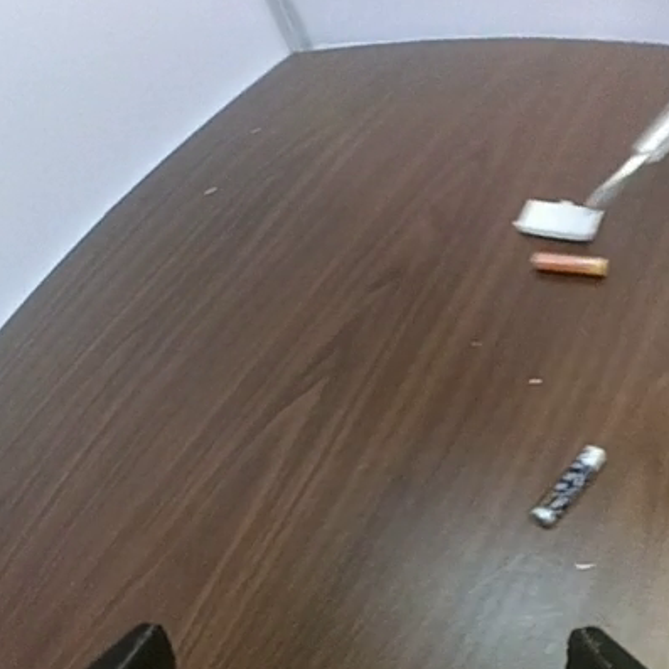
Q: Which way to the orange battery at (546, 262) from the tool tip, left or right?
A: right
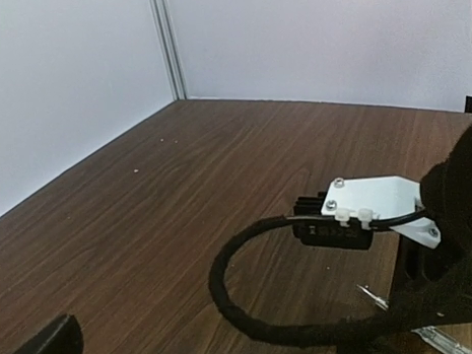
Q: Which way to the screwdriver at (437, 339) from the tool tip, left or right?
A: right
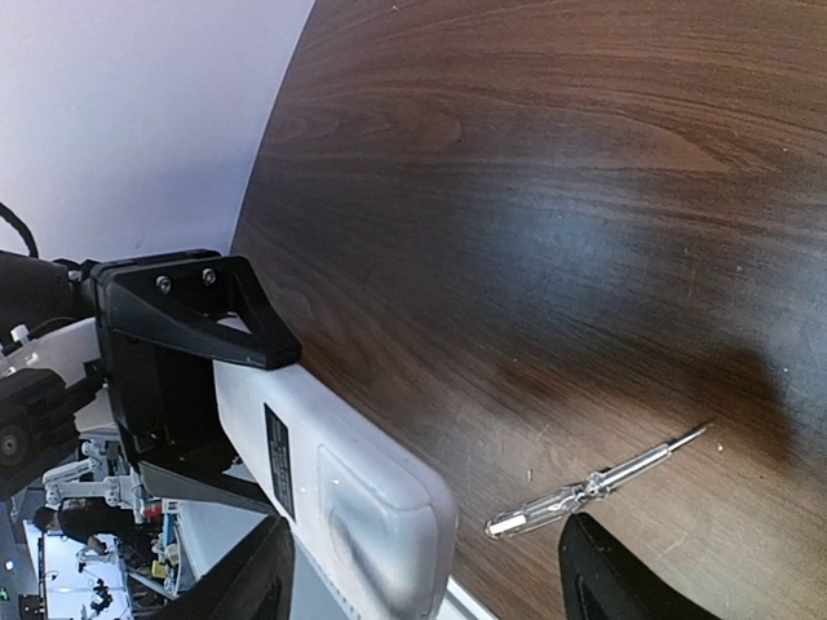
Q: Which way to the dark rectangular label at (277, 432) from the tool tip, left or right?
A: left
